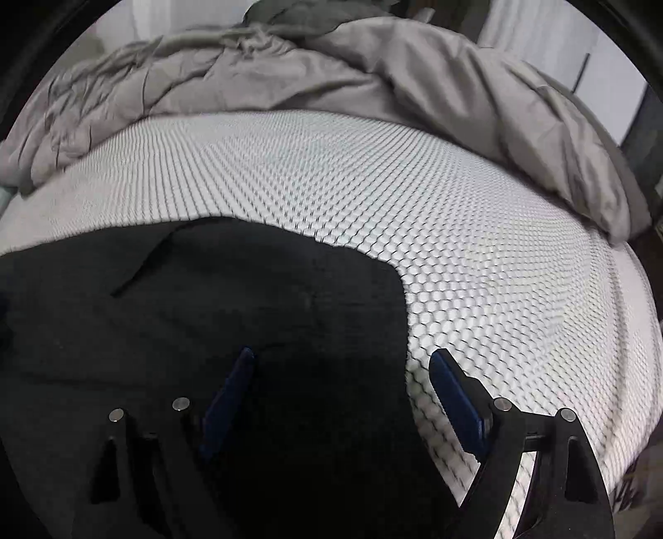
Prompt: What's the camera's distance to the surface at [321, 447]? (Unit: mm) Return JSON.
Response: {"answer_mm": 100}

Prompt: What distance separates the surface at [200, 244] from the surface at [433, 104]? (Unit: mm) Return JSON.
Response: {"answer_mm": 425}

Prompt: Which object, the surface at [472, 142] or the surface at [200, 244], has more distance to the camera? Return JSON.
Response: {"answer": "surface at [472, 142]"}

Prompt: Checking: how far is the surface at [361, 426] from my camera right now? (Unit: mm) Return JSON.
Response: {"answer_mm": 108}

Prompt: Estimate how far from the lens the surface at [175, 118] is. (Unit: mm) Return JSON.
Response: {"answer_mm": 335}

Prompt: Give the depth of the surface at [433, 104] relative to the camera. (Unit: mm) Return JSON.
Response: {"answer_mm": 337}

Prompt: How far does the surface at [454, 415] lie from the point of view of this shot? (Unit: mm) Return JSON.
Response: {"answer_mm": 80}

